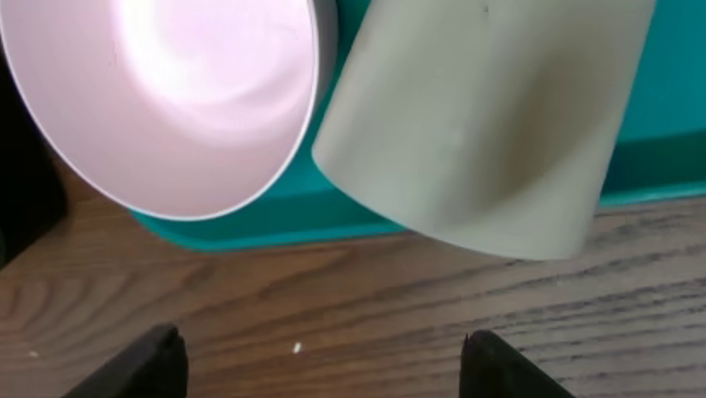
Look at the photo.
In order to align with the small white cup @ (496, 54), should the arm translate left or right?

right

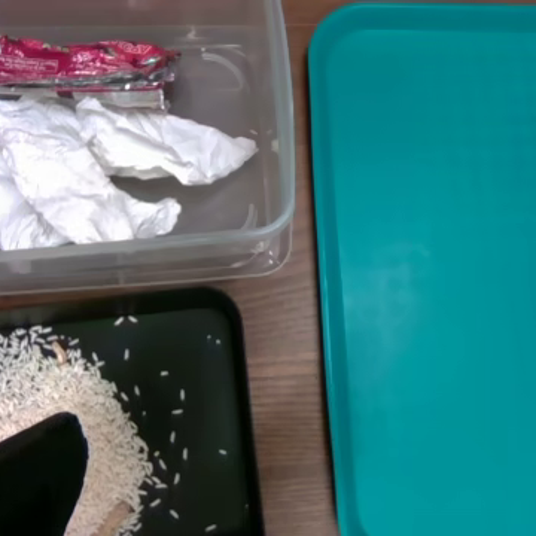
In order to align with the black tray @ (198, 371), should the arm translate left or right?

left

